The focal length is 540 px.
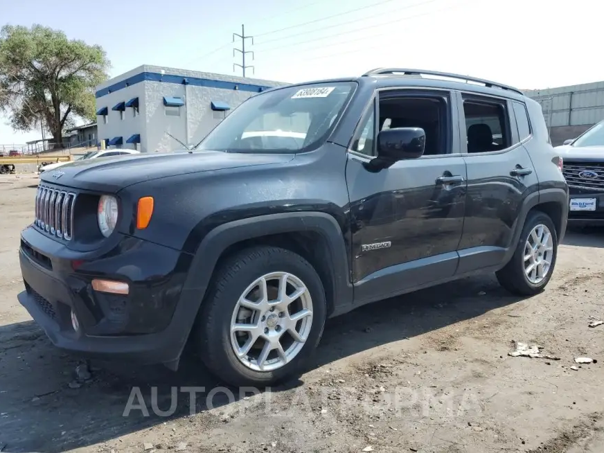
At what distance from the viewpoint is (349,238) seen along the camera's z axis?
340 cm

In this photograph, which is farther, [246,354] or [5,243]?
[5,243]

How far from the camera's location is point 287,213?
3102 millimetres

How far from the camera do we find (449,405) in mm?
3027

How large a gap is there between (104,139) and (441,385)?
35.8 metres

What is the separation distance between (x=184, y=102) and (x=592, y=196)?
25.1 meters

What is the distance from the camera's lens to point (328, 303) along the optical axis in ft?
11.3

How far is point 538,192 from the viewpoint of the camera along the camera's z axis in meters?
4.85

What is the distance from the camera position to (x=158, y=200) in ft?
9.04

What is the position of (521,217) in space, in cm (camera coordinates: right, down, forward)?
(193, -8, 470)

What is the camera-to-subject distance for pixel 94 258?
2698 millimetres

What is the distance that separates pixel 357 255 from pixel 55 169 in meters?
2.13

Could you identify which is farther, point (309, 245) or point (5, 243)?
point (5, 243)

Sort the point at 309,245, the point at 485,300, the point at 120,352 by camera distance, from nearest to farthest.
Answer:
1. the point at 120,352
2. the point at 309,245
3. the point at 485,300

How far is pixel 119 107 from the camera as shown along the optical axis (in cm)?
3128

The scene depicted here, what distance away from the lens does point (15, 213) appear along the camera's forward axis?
1267 centimetres

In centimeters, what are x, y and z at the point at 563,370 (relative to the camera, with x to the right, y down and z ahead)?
(172, 94, 351)

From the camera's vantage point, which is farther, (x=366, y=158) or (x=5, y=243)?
(x=5, y=243)

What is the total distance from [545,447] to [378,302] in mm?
2451

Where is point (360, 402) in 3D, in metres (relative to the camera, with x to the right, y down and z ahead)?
(0.33, 1.00, 3.06)

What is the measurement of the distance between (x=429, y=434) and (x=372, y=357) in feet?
3.31

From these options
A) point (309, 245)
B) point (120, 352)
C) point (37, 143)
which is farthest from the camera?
point (37, 143)

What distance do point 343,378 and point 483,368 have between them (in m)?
0.96
